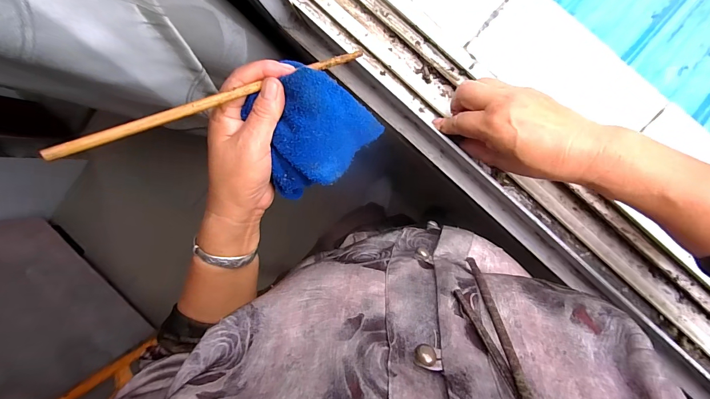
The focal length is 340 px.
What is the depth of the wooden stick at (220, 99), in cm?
24.3
